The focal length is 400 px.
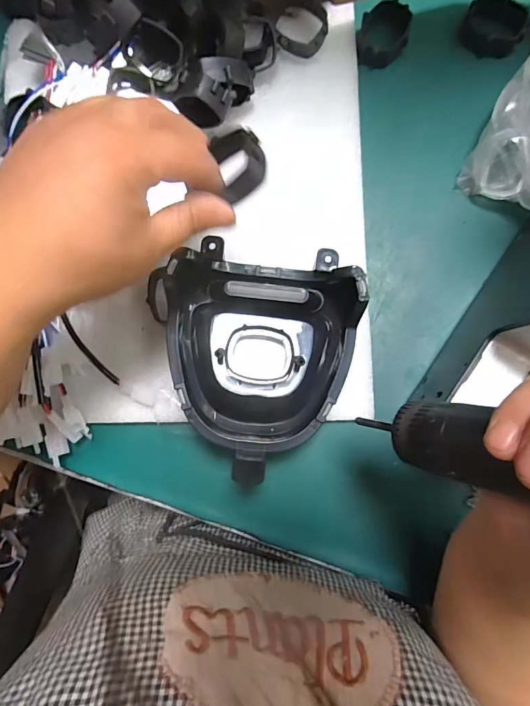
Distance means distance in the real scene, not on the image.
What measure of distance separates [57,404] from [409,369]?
0.904ft

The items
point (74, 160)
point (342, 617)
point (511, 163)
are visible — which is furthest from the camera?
point (511, 163)

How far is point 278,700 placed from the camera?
0.19 m

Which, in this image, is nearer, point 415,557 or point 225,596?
point 225,596

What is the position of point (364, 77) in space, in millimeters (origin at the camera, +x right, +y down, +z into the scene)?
(85, -234, 336)

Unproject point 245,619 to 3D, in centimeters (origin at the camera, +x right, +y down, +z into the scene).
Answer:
(-1.0, 14.4, 22.0)

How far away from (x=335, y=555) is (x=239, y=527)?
0.08 meters

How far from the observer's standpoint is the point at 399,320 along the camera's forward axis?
12.66 inches

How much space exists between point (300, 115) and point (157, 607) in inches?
14.60

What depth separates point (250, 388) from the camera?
27.9 cm

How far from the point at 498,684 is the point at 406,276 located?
0.861 feet

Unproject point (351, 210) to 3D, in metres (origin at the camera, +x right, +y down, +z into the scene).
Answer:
(0.071, -0.118, 0.328)

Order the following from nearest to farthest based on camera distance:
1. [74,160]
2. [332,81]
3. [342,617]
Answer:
[74,160], [342,617], [332,81]

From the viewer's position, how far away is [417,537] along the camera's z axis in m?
0.30

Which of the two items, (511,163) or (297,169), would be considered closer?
(511,163)

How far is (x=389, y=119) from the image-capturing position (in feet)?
1.10

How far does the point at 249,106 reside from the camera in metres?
0.34

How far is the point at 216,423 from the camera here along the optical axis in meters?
0.28

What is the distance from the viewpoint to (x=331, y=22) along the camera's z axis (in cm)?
34.2

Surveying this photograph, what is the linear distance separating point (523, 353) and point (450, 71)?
10.68 inches

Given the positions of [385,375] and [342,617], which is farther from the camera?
[385,375]

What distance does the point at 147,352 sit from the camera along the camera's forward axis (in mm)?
322

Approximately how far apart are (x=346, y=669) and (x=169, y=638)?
0.09 metres
